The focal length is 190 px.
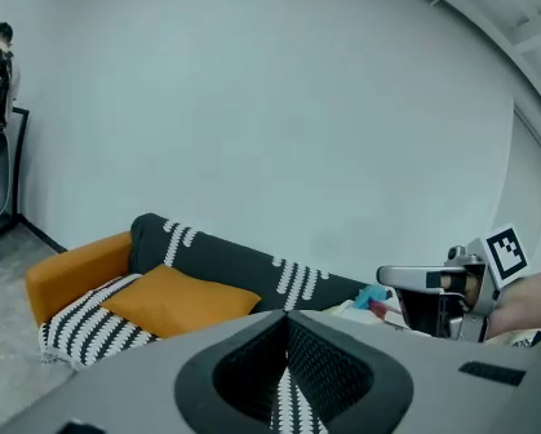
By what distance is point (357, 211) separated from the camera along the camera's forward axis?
1008 mm

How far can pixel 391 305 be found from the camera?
90.3 cm

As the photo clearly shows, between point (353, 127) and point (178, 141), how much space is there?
950 mm

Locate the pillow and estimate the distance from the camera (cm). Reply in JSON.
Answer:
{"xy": [182, 299], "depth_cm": 69.9}

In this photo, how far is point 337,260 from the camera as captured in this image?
103.9 centimetres

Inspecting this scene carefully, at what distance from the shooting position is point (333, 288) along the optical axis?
3.282 ft

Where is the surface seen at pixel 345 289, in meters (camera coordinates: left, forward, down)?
(-0.417, 1.005, 0.412)

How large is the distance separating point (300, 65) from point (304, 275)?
3.816 feet

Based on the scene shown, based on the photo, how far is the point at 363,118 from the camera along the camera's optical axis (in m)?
0.942

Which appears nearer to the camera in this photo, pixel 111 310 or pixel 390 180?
pixel 111 310

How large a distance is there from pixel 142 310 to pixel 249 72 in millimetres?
1220

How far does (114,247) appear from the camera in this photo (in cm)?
79.7

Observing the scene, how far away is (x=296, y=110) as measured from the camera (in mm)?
948

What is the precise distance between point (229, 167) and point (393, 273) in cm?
92.1

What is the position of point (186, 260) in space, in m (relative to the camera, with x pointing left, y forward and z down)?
(0.433, 0.955, 0.221)

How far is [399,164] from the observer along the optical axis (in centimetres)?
97.0
